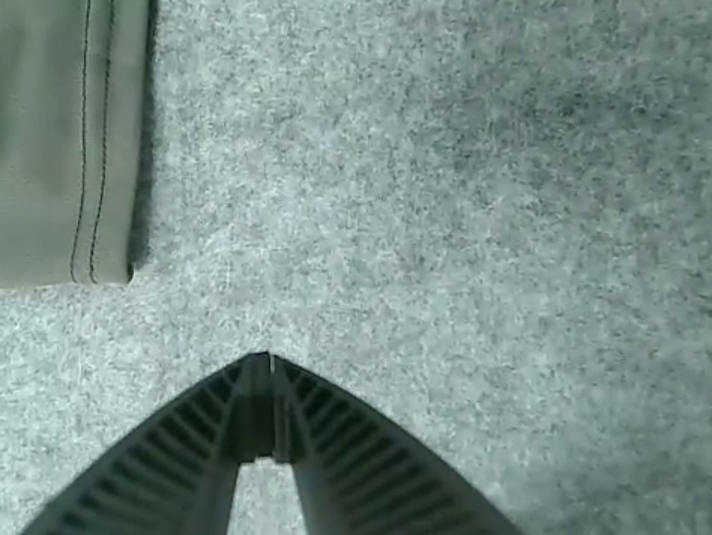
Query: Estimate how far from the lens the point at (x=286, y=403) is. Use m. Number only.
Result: 0.113
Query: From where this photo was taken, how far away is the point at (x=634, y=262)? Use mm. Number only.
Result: 225
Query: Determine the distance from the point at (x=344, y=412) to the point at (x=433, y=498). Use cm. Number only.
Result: 2.4
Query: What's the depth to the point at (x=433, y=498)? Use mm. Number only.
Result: 88
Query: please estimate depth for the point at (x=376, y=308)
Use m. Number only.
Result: 0.231
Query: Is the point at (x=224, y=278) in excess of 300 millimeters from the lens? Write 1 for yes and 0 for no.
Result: 0
